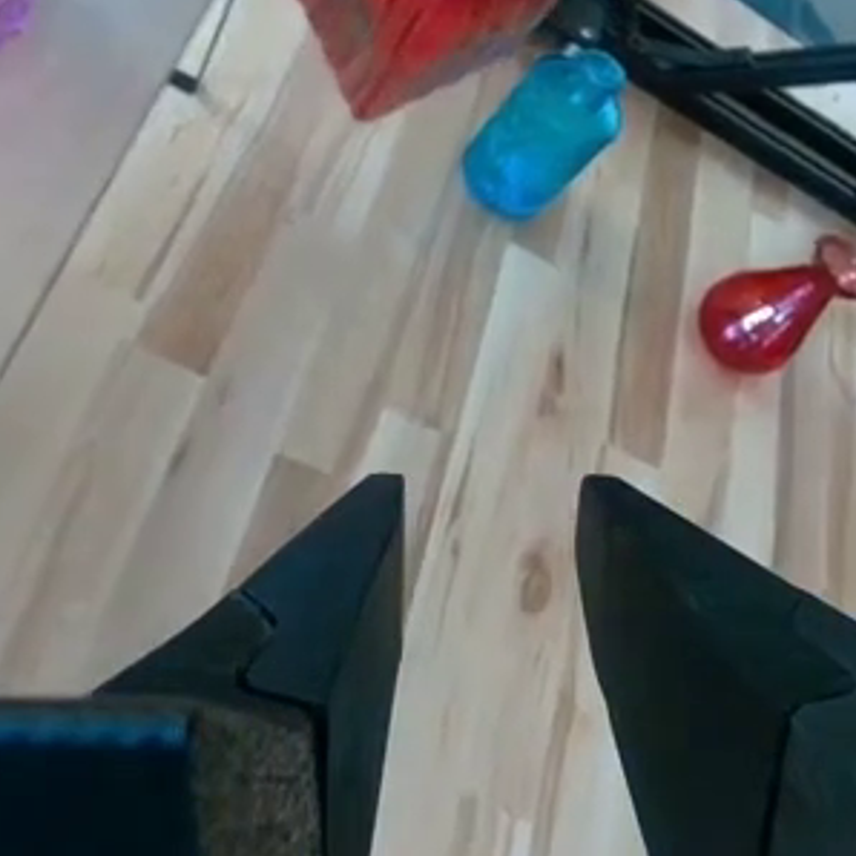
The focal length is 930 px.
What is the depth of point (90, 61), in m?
0.319
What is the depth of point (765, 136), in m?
0.726
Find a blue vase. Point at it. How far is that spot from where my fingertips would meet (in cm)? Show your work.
Where the fingertips would meet: pixel (506, 518), depth ≈ 11.0 cm
Blue vase: pixel (558, 122), depth ≈ 52.5 cm
Forward = object depth - fingertip depth = 52.5 - 11.0 = 41.5 cm
Right of the fingertips ≈ 6.8 cm
Down from the fingertips ≈ -15.1 cm
Total distance = √(forward² + right² + down²) = √(41.5² + 6.8² + (-15.1)²) = 44.7 cm
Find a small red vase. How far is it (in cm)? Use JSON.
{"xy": [762, 305], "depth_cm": 58.6}
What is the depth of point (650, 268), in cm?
63.0
